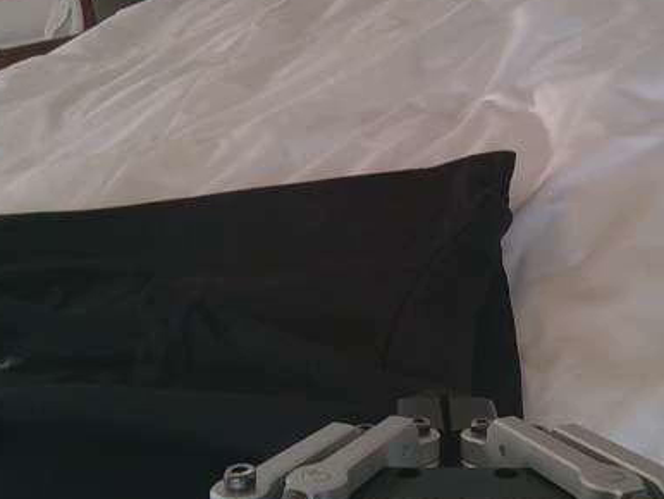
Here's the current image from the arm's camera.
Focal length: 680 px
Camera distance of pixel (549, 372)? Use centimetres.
approximately 29.2 centimetres
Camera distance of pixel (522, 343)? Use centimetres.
approximately 31.6 centimetres
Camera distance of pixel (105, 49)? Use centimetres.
approximately 133.6 centimetres
